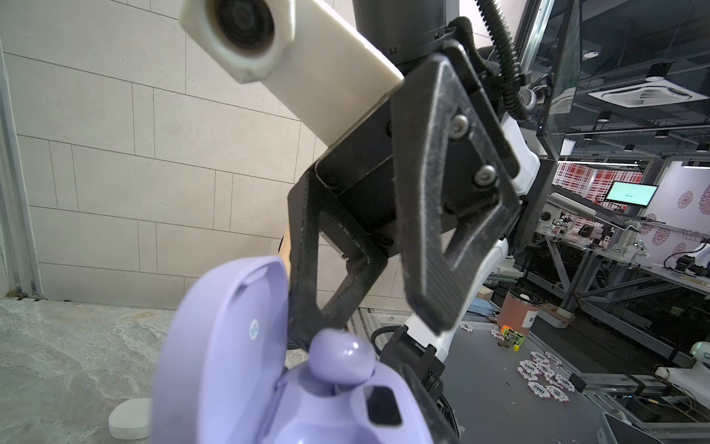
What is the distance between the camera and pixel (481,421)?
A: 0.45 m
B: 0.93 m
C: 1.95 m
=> A
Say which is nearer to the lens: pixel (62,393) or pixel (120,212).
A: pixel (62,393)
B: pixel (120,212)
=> A
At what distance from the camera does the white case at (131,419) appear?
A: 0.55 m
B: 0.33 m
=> B
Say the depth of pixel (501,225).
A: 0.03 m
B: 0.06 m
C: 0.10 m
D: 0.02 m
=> C
